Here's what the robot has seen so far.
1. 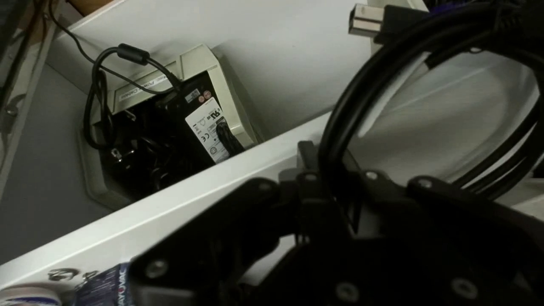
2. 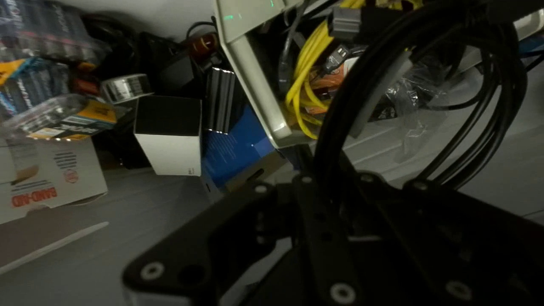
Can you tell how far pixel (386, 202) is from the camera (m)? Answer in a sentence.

The camera is separated from pixel (386, 202) by 0.105 m.

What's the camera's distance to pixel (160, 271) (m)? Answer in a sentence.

In camera coordinates, pixel (160, 271) has a depth of 0.079 m.

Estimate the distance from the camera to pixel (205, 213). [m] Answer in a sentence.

The picture puts pixel (205, 213) at a depth of 0.103 m.

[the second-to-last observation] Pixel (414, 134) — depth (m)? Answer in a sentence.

Pixel (414, 134) sits 0.192 m from the camera.

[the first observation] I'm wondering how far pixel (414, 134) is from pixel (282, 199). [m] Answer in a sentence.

The actual distance between pixel (282, 199) and pixel (414, 134) is close to 0.114 m.

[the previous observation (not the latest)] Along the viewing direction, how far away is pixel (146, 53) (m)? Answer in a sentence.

Pixel (146, 53) appears at a camera distance of 0.378 m.

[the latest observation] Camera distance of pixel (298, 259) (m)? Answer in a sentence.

The camera is separated from pixel (298, 259) by 0.086 m.

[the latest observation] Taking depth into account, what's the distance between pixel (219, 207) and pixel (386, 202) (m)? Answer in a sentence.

The distance from pixel (219, 207) to pixel (386, 202) is 0.056 m.

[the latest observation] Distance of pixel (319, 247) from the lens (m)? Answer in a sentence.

From the lens, pixel (319, 247) is about 0.081 m away.

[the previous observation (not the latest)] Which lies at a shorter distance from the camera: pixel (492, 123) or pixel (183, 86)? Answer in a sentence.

Of the two, pixel (492, 123) and pixel (183, 86), the one nearest the camera is pixel (492, 123).

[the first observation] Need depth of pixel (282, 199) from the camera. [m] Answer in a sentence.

Measured from the camera, pixel (282, 199) is 0.120 m away.

